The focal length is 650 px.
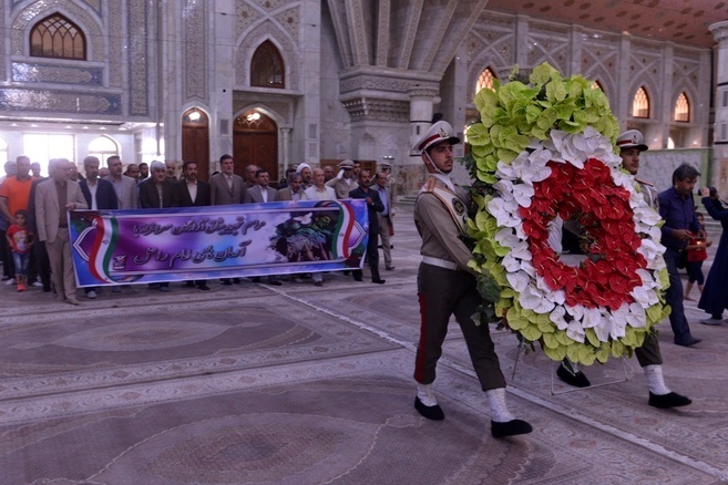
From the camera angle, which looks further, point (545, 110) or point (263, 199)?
point (263, 199)

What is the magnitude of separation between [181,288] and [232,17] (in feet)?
39.5

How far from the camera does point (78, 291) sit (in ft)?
23.7

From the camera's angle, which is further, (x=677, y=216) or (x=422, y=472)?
(x=677, y=216)

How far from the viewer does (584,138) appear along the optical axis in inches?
139

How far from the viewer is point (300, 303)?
263 inches

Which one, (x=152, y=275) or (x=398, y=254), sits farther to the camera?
(x=398, y=254)

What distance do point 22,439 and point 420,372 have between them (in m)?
2.06

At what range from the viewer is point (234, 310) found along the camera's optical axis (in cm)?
635

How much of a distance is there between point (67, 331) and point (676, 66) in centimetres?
2869

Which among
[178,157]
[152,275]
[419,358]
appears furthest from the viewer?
[178,157]

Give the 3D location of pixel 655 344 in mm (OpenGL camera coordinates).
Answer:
(1675, -590, -3775)

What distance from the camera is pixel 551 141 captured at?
3490 mm

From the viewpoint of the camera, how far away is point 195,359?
4.62m

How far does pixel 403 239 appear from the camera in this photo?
13425 mm

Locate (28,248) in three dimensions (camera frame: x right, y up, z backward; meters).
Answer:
(-3.79, -0.07, -7.22)

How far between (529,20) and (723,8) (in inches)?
294

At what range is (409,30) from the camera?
63.0ft

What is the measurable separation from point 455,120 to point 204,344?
18344 millimetres

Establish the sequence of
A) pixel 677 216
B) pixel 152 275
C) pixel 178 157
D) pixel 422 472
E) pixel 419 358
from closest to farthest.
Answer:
pixel 422 472 < pixel 419 358 < pixel 677 216 < pixel 152 275 < pixel 178 157

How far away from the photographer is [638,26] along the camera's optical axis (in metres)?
25.0

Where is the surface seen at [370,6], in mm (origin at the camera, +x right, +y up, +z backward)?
(188, 6856, -18787)

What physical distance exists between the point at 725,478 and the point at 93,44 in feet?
58.6
